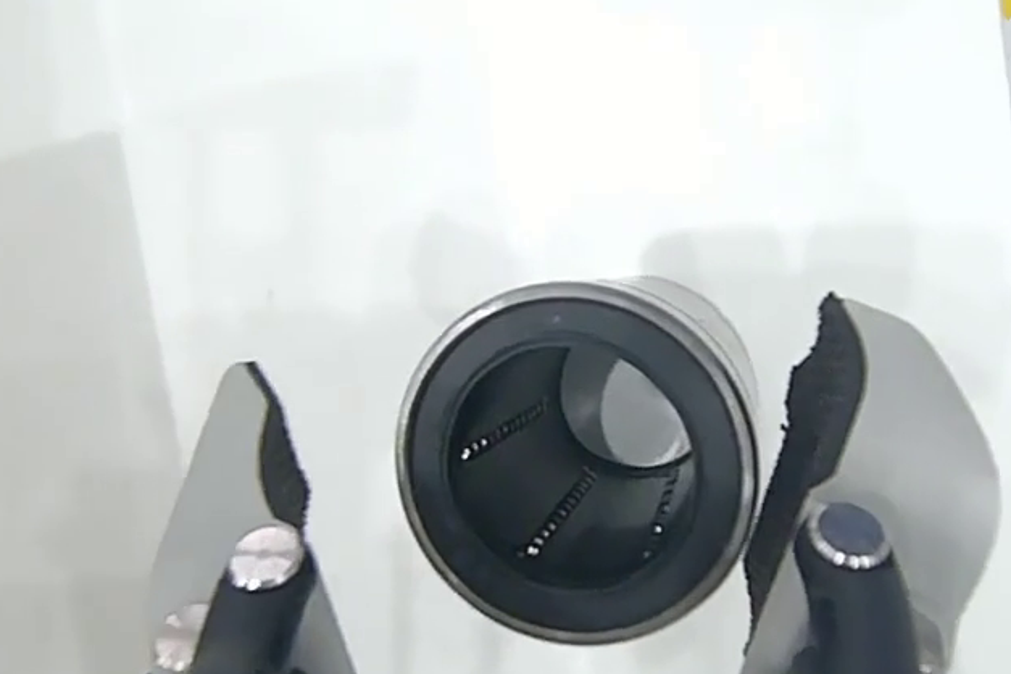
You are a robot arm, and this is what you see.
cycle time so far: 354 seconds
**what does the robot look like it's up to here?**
picking up or placing a part

**Give me the depth of the linear bearing at (x=576, y=465). Give it in millimetres. Roughly is fine. Reply in plain English.**
The picture puts the linear bearing at (x=576, y=465) at a depth of 154 millimetres.

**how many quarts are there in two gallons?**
there are 8 quarts in two gallons.

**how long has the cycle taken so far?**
it's taken 354 seconds so far.

**how wide the linear bearing at (x=576, y=465) is? Give it in millimetres. Roughly is fine. Reply in plain English.**
The breadth of the linear bearing at (x=576, y=465) is about 49 millimetres.

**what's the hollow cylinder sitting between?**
it's between the two gripper fingers, close to the right one.

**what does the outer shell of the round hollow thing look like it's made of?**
shiny metal, probably steel

